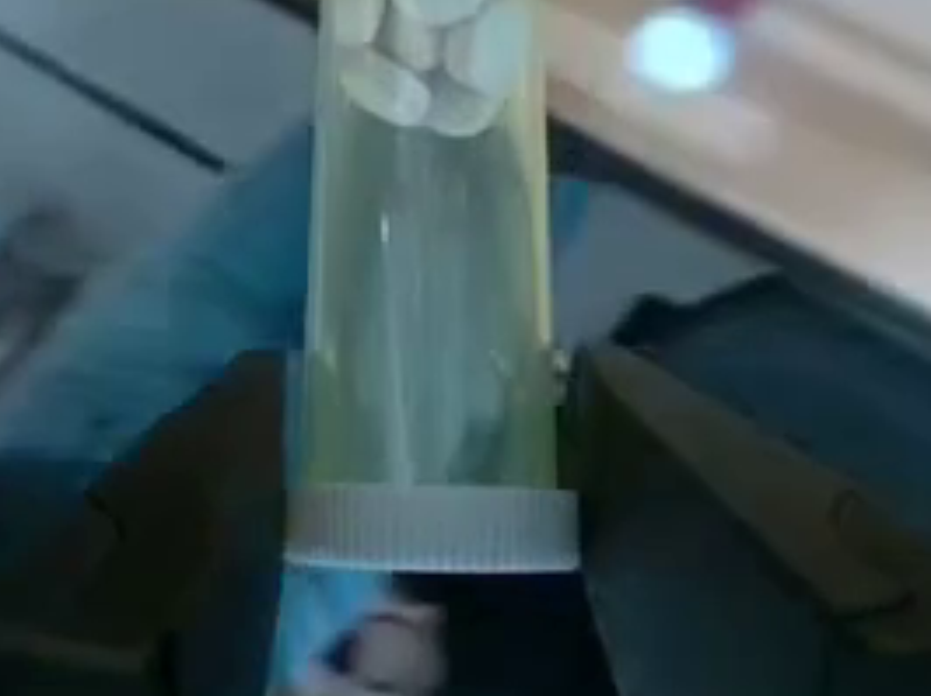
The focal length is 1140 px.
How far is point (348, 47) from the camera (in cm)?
11.3
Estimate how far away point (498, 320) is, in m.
0.103
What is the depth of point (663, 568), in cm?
8.0
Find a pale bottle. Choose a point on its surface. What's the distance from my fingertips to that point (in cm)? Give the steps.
Where the fingertips would meet: at (429, 396), depth ≈ 10.9 cm
Pale bottle: at (421, 215), depth ≈ 10.5 cm
Forward = object depth − fingertip depth = 10.5 − 10.9 = -0.4 cm
Right of the fingertips ≈ -0.1 cm
Down from the fingertips ≈ -1.7 cm
Straight-line distance = √(forward² + right² + down²) = √((-0.4)² + (-0.1)² + (-1.7)²) = 1.7 cm
